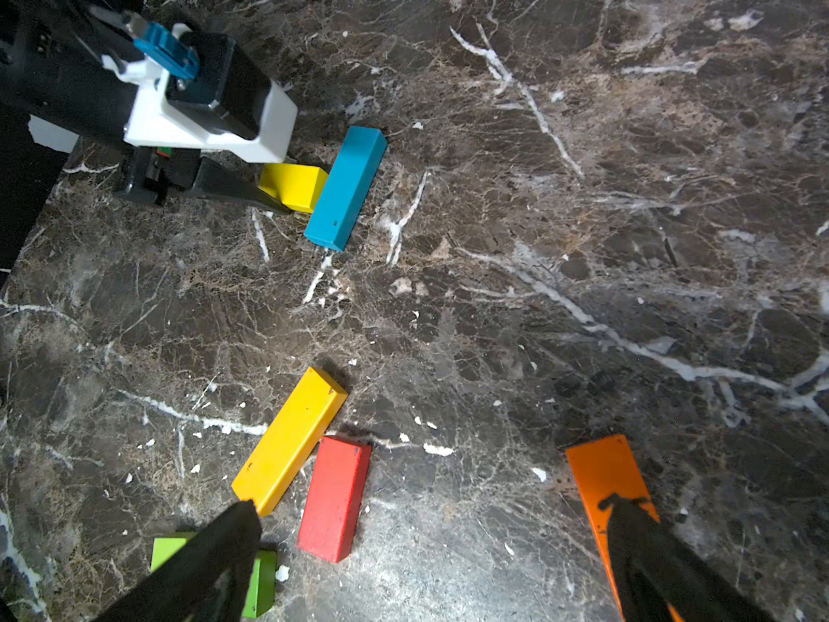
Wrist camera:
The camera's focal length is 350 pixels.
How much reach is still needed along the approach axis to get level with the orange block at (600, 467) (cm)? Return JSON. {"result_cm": 6.0}
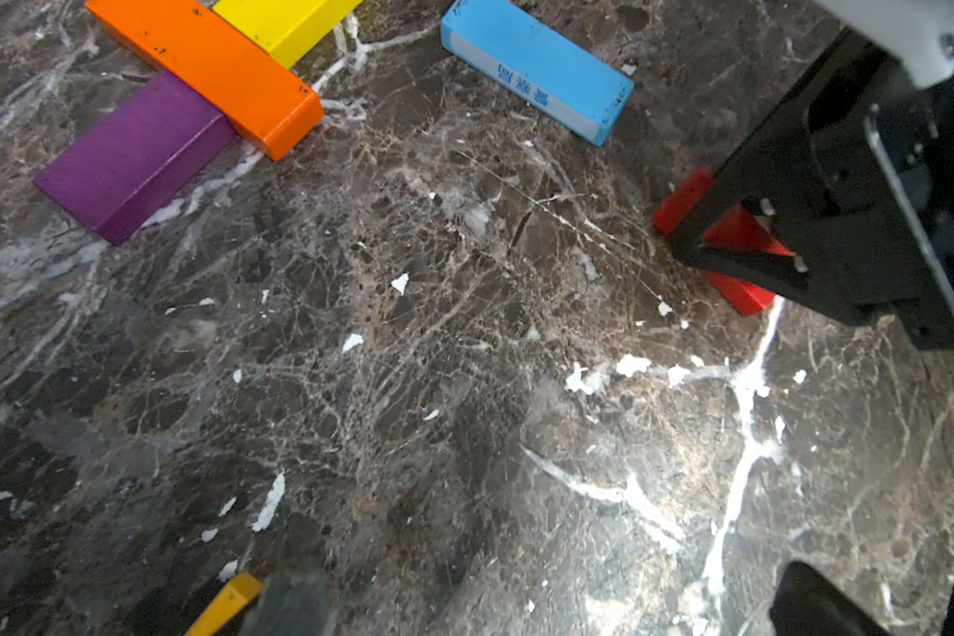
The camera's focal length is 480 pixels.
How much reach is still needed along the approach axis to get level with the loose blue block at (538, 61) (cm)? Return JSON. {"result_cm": 17.4}
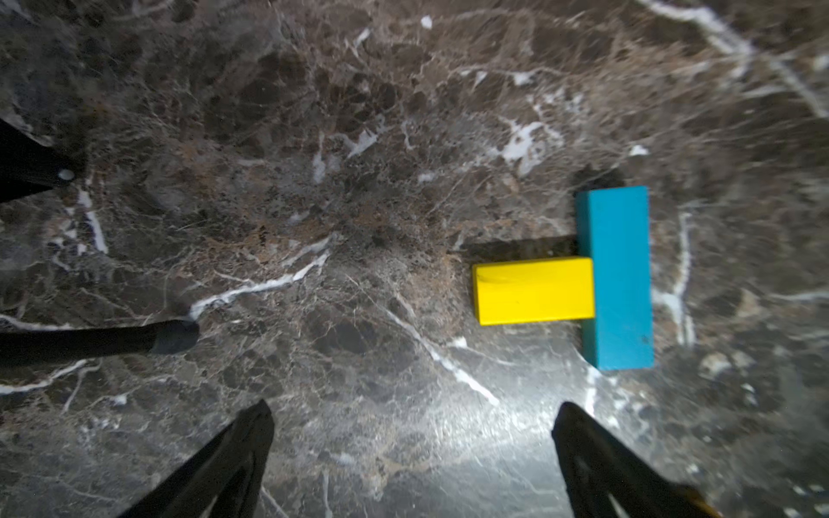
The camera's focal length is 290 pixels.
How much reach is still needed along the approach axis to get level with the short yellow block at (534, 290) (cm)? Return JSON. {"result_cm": 6.7}
